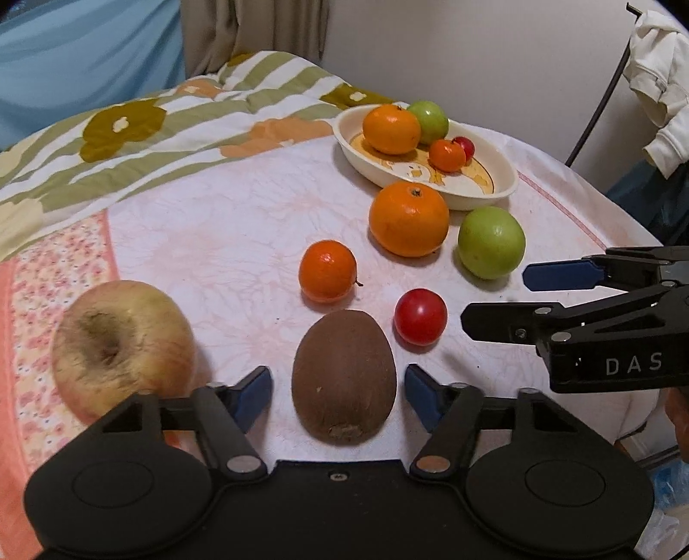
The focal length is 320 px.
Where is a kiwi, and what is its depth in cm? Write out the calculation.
Position in the image: (343, 376)
Opposite edges: (291, 377), (396, 377)
Apparent span = 396 - 291 = 105 px
Actual span ~ 4.6 cm
Distance from the camera = focal length * actual span / apparent span = 320 * 4.6 / 105 = 14.0 cm
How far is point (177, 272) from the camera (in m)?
0.198
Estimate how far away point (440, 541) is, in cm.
4.0
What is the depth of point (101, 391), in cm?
9.4
